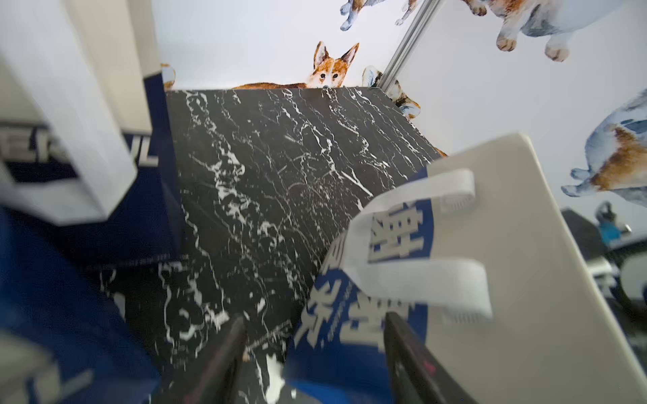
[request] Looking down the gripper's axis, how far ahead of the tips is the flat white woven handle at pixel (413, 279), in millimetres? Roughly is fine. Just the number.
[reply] 52
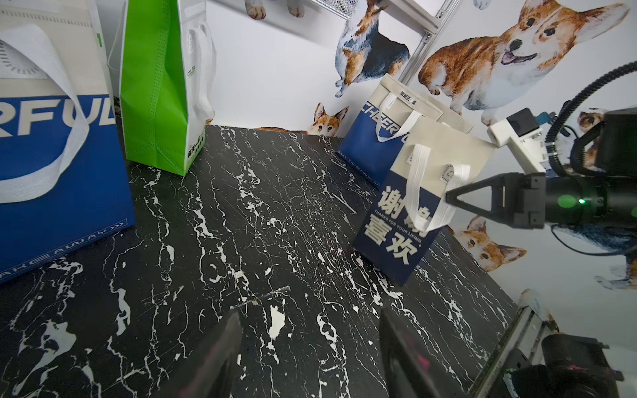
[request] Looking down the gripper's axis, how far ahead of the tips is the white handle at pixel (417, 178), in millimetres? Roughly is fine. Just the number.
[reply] 277
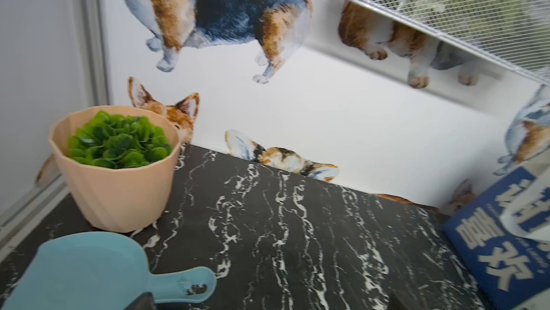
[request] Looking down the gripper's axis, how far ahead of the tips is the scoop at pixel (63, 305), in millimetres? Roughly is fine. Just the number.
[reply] 93
